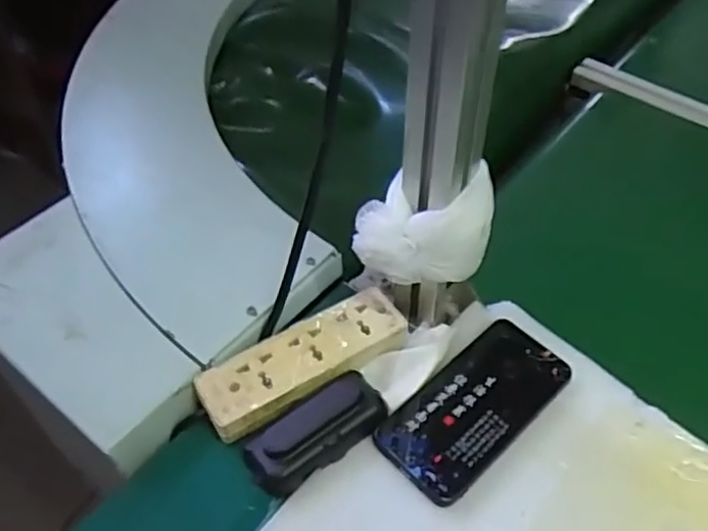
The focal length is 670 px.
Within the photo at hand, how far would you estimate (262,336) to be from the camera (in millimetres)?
549

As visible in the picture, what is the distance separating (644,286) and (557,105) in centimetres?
25.3

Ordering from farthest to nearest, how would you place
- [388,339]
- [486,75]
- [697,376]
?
[697,376] > [388,339] > [486,75]

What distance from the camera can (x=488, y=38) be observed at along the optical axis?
1.266 feet

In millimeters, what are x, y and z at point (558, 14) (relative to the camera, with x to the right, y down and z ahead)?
(291, -357, 952)

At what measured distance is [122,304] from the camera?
21.95 inches

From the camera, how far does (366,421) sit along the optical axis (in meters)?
0.495

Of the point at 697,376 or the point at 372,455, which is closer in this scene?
the point at 372,455

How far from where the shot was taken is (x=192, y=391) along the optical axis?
1.697ft

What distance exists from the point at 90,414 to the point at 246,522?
143 mm

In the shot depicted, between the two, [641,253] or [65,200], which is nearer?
[65,200]

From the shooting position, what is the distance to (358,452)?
0.487 m

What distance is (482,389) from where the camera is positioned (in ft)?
1.681

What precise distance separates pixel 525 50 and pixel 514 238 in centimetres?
23.7

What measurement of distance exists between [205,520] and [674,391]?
1.900 feet

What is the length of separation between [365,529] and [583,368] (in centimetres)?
21.4

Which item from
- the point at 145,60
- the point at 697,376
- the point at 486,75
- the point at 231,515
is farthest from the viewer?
the point at 145,60

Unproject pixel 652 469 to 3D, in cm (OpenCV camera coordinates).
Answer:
(21.6, 14.7, 48.3)

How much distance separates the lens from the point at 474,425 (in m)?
0.494

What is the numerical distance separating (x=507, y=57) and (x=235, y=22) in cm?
36.8

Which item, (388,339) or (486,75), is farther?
(388,339)

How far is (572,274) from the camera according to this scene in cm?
85.9

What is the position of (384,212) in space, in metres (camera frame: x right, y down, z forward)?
(0.022, -0.037, 0.478)
